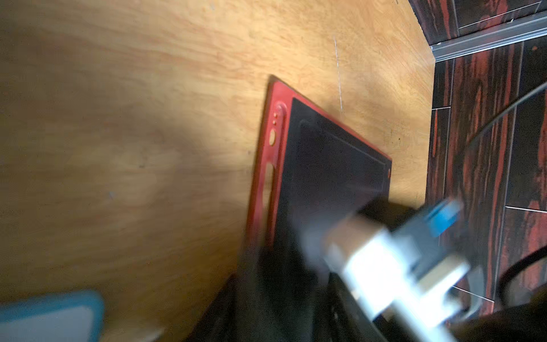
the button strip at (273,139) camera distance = 108 millimeters
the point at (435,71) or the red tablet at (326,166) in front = The red tablet at (326,166)
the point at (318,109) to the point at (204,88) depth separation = 56 millimeters
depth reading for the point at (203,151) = 81 millimeters
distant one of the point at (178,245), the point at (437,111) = The point at (437,111)
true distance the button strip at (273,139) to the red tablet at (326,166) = 54 millimeters
